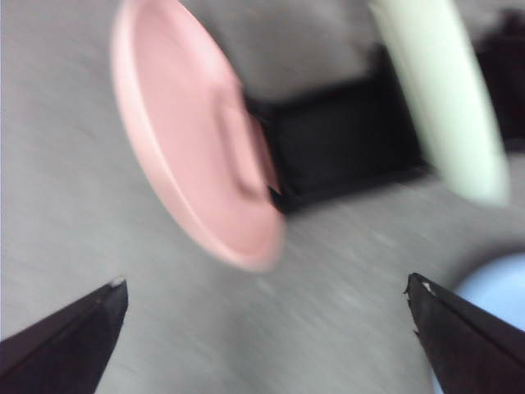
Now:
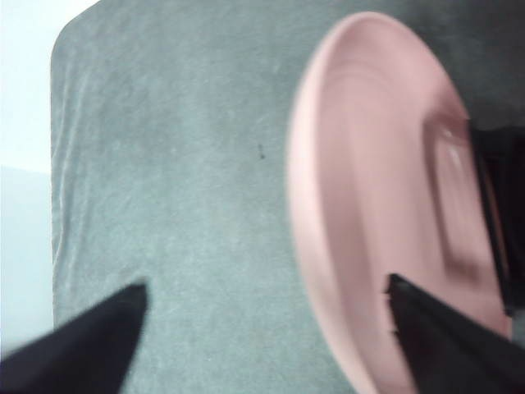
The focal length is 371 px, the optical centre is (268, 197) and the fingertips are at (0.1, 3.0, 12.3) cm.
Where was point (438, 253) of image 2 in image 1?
[229, 181]
